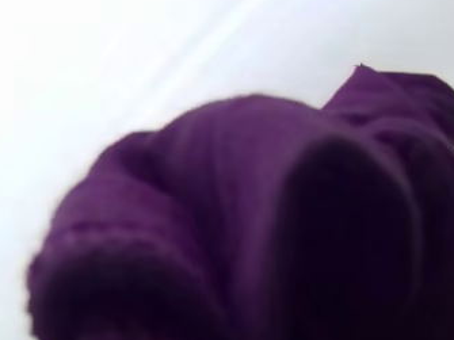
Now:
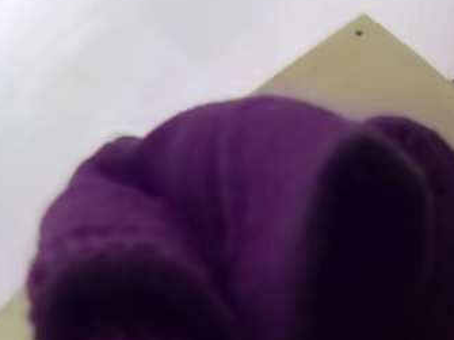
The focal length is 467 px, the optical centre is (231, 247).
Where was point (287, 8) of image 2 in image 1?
out of view
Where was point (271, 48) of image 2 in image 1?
out of view
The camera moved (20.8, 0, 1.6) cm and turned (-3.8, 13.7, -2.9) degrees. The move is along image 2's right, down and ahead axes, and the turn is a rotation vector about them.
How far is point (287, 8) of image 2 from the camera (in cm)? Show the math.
Match in image 1: out of view, so can't triangulate
Depth by eye ≈ 47.8 cm
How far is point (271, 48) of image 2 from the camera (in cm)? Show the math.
Match in image 1: out of view, so can't triangulate
Depth by eye ≈ 51.4 cm
